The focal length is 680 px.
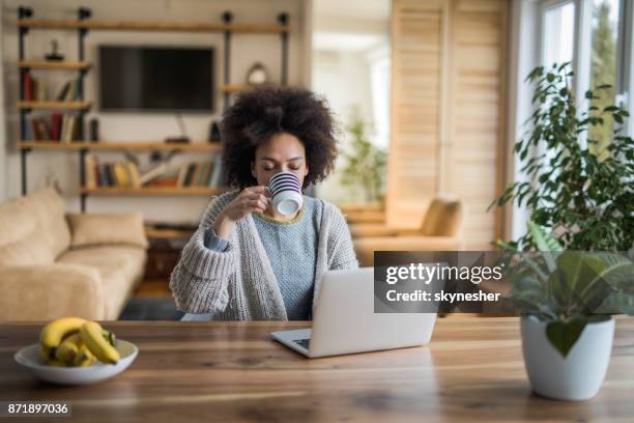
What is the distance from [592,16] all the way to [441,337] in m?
3.47

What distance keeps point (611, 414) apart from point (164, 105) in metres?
5.20

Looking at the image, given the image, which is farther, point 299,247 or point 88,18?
point 88,18

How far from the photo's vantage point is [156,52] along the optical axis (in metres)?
5.79

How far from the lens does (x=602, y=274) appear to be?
1.15 meters

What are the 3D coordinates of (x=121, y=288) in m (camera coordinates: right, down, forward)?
(-1.14, 0.45, 3.98)

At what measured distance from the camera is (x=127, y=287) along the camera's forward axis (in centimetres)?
423

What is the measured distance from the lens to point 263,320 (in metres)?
1.82

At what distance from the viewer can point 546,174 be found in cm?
327

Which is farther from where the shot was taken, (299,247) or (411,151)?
(411,151)

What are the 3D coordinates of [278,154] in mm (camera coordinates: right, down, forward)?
(-115, -167, 2023)

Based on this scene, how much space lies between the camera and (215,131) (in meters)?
5.78

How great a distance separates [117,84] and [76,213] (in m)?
1.18

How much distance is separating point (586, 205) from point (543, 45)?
1.90 meters

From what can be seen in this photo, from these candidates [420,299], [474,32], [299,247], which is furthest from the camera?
[474,32]

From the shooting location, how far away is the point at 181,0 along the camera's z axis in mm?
5805

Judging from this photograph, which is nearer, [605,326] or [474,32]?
[605,326]

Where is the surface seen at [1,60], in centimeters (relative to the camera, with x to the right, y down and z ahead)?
(-261, -125, 564)

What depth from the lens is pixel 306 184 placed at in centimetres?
233

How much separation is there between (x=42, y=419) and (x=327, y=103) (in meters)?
1.52

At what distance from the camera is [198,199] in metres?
6.03

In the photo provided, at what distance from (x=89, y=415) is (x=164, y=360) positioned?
0.29m

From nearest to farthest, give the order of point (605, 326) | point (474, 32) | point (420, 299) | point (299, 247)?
point (605, 326)
point (420, 299)
point (299, 247)
point (474, 32)
